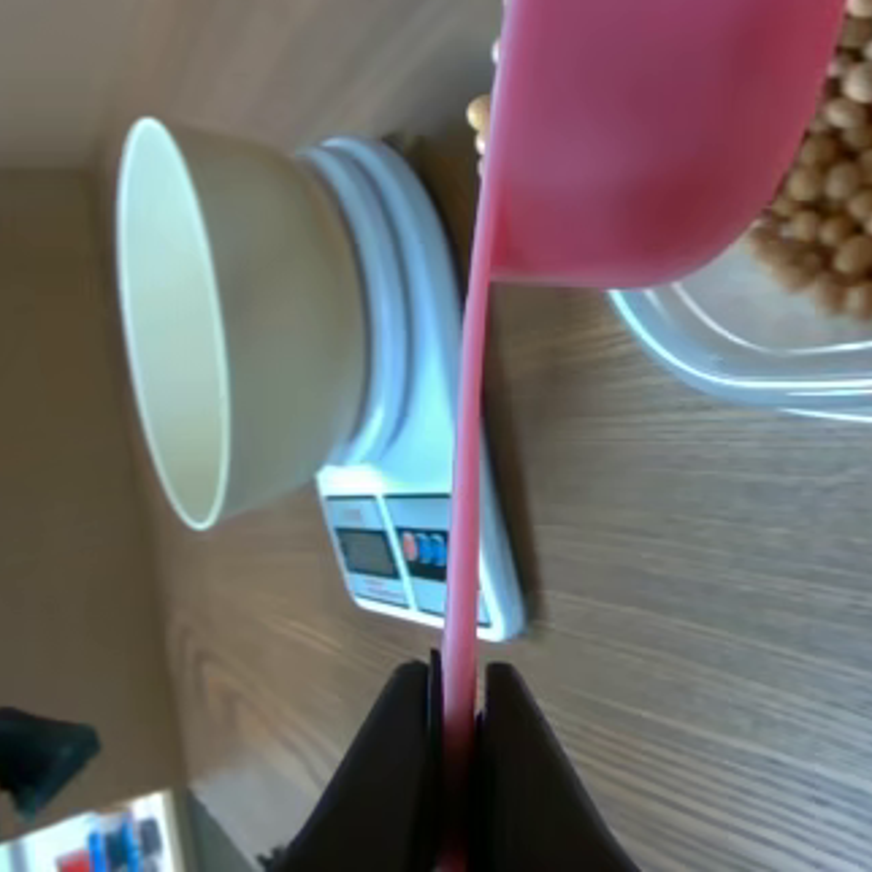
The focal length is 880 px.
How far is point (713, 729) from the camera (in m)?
0.263
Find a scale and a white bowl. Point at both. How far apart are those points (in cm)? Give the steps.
Scale: at (388, 475), depth ≈ 38.5 cm
White bowl: at (242, 307), depth ≈ 29.4 cm
Difference across the image ≈ 7.8 cm
Depth difference = 38.5 − 29.4 = 9.1 cm
Distance = √(difference across the image² + depth difference²) = √(7.8² + 9.1²) = 12.0 cm
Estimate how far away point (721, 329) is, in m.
0.152
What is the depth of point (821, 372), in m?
0.133
